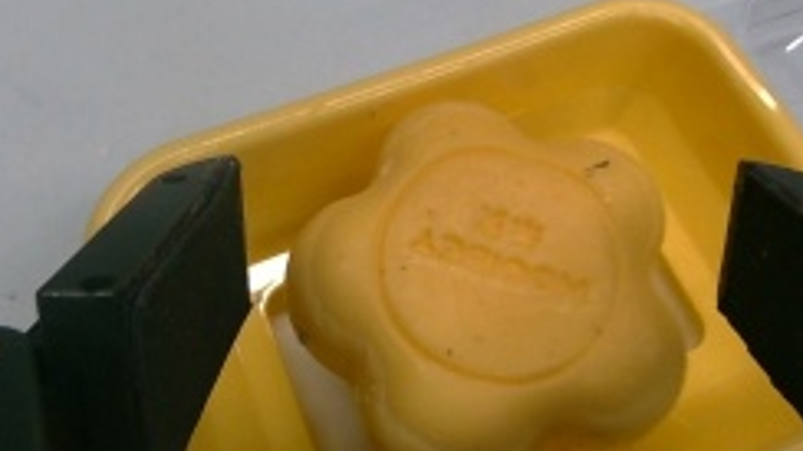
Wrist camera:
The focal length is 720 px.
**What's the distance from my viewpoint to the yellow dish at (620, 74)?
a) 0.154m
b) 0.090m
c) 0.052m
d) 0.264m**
a

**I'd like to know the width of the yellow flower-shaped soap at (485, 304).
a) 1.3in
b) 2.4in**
b

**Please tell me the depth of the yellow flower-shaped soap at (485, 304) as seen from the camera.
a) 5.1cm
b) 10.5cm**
b

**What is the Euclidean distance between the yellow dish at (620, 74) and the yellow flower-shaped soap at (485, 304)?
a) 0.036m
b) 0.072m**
b

